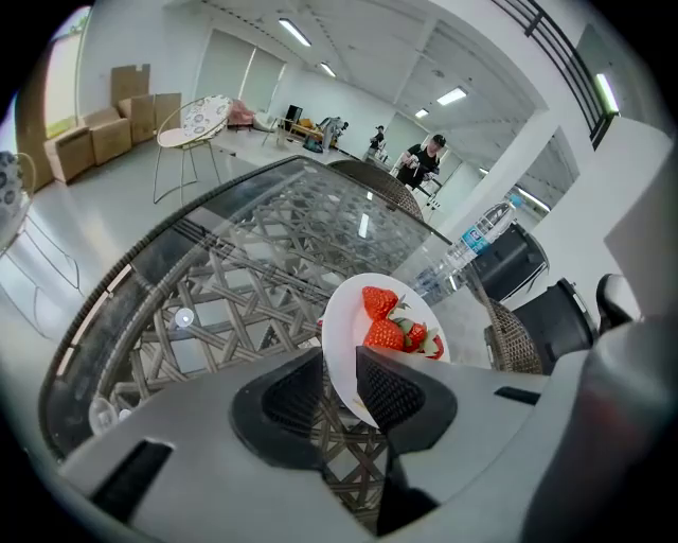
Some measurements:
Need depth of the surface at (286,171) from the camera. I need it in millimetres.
Roughly 287 mm.
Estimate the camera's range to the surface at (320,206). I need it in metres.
Approximately 0.263 m.
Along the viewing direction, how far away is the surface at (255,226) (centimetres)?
I'd say 17.5 cm.
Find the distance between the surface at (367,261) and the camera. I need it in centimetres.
22.5 cm.
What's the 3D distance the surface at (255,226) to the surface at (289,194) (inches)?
About 4.1 in apart.
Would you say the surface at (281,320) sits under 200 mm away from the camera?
Yep
